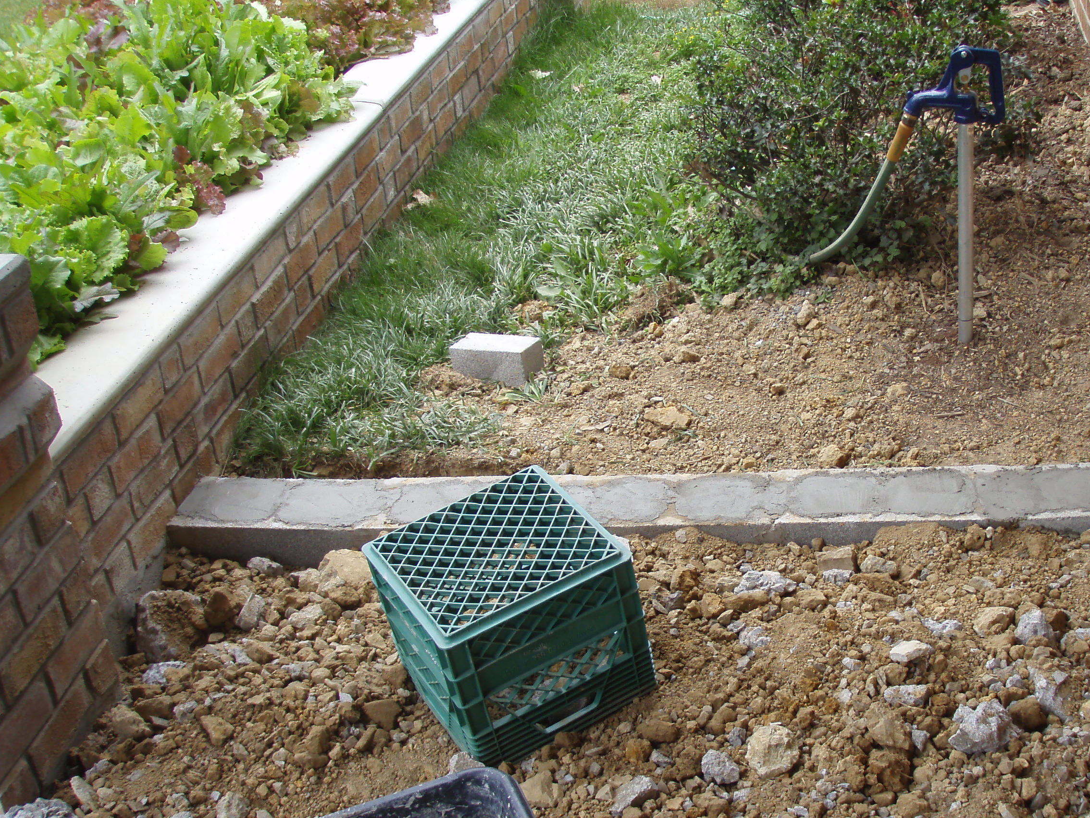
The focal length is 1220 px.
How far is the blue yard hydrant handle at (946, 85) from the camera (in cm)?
368.8
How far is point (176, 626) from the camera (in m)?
3.246
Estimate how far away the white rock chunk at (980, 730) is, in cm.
256.6
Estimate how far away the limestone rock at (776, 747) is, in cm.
263.5
